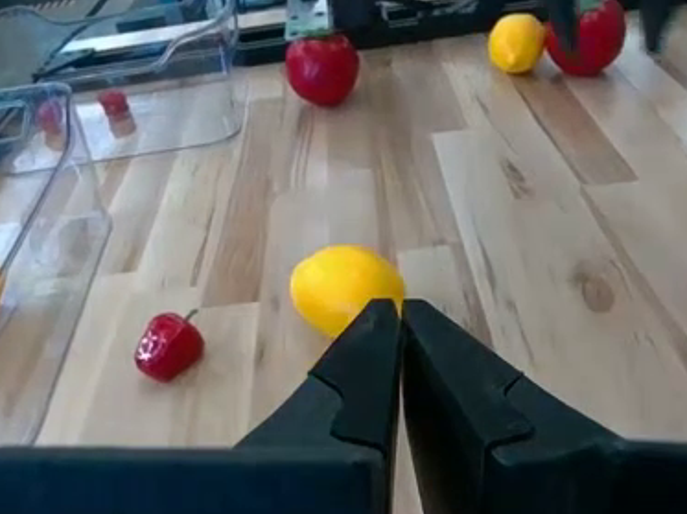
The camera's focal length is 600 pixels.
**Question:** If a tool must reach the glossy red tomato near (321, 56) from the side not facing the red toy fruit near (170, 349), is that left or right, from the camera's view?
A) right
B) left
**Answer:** A

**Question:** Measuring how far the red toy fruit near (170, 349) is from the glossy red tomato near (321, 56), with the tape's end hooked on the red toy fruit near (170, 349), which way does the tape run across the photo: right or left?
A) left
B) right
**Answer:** B

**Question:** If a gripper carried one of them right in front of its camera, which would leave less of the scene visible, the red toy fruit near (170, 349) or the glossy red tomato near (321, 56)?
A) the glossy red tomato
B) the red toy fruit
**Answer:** A

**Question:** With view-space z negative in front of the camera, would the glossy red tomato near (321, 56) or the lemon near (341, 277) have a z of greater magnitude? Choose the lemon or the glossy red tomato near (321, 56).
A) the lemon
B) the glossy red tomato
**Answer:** B

